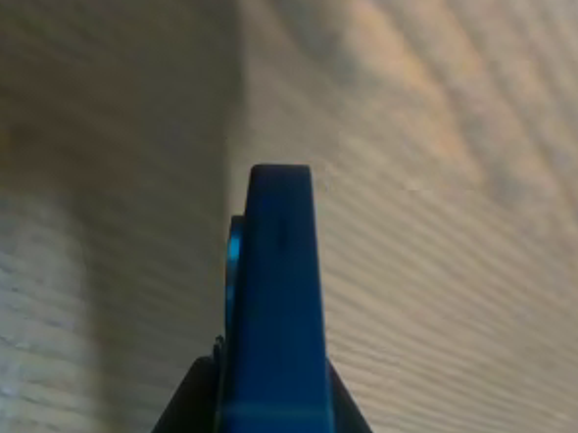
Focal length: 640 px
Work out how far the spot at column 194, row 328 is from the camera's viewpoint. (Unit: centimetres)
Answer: roughly 14.0 cm
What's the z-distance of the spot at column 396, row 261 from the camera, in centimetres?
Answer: roughly 17.3 cm
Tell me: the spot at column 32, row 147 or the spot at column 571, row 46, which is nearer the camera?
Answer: the spot at column 32, row 147
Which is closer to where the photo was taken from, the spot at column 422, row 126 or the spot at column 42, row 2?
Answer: the spot at column 42, row 2
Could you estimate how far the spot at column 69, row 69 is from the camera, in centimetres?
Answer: roughly 10.4 cm
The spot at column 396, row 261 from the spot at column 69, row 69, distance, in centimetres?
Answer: roughly 10.2 cm
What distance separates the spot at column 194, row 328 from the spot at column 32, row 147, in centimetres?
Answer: roughly 5.5 cm
